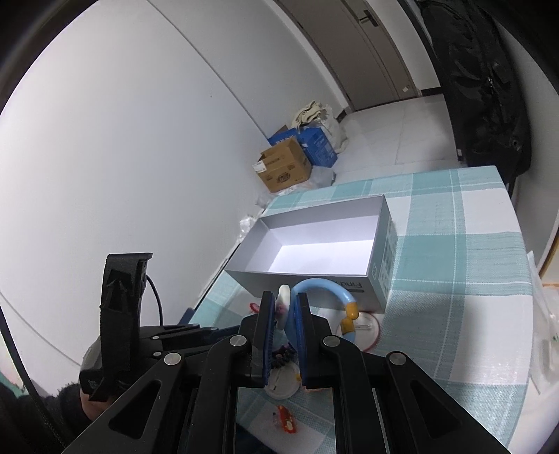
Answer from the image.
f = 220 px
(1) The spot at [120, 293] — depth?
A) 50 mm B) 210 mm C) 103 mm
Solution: C) 103 mm
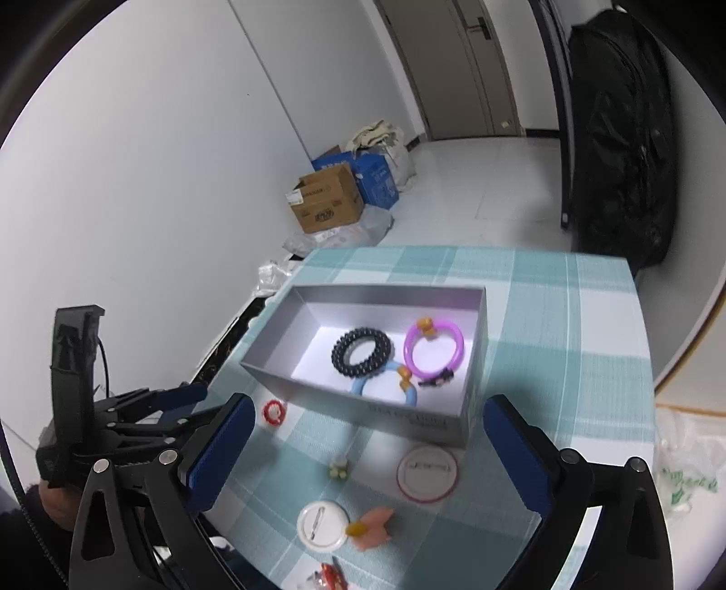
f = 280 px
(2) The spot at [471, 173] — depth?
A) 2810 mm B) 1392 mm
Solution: B) 1392 mm
